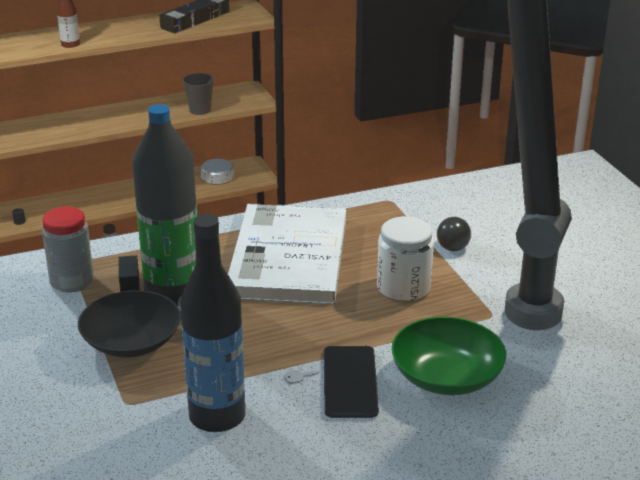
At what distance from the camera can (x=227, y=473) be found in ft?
4.734

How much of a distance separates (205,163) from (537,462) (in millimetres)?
1703

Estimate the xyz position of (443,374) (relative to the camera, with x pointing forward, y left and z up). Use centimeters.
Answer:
(160.5, -17.2, -18.7)

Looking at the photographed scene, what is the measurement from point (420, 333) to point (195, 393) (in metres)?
0.353

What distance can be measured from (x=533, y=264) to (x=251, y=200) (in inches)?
70.32

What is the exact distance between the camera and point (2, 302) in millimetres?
1755

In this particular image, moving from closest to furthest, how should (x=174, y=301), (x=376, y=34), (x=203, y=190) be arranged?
(x=174, y=301) → (x=203, y=190) → (x=376, y=34)

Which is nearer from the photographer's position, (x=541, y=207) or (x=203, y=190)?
(x=541, y=207)

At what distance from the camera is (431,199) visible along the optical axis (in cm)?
202.5

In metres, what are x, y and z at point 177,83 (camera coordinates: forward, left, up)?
(4.058, 0.502, 0.551)

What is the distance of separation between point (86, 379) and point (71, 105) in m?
2.449

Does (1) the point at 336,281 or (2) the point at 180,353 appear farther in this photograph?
(1) the point at 336,281

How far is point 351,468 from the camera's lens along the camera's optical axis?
1.451m

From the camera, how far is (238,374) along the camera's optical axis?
1.480m

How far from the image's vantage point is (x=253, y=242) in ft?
6.093

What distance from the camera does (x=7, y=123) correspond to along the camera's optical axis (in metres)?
2.772

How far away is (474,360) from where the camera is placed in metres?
1.628
